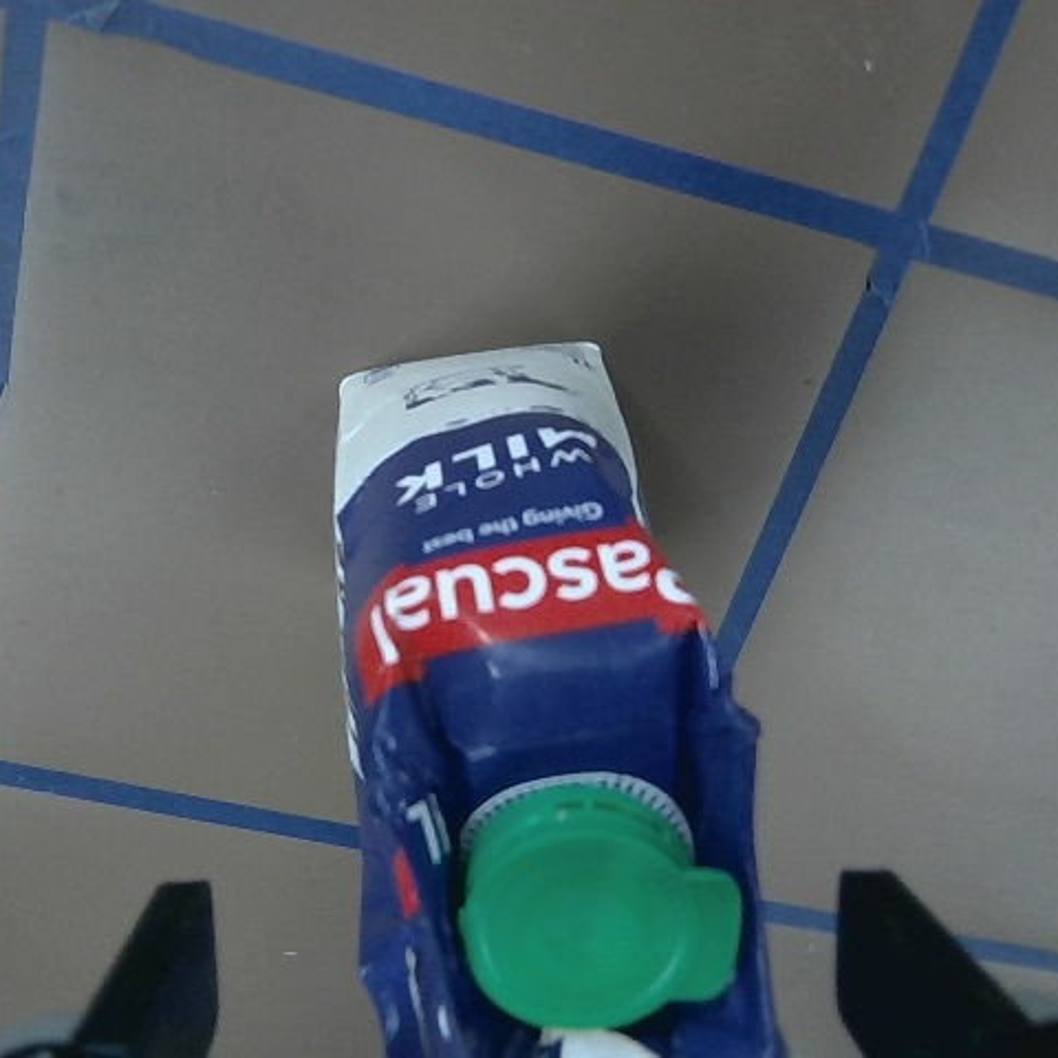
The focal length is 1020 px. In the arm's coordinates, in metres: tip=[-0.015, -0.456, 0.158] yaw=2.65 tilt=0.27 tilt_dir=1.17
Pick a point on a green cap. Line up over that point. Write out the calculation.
Green cap: at (594, 924)
Where the gripper would land: (520, 905)
Gap right in the image ~ 0.006 m
Gap up in the image ~ 0.020 m
Image right, in the arm's axes = (cos(yaw), sin(yaw)) = (cos(2.65), sin(2.65)) = (-0.882, 0.472)
Image up, in the arm's axes = (-sin(yaw), cos(yaw)) = (-0.472, -0.882)
Move = gap right * image right + gap up * image up = 0.006 * (-0.882, 0.472) + 0.020 * (-0.472, -0.882) = (-0.015, -0.015) m
Goal = tip + move = (-0.015, -0.456) + (-0.015, -0.015) = (-0.030, -0.471) m
Length of the move = sqrt((-0.015)**2 + (-0.015)**2) = 0.021 m
Already lined up (within 0.02 m)? 0.021 >= 0.02, so no
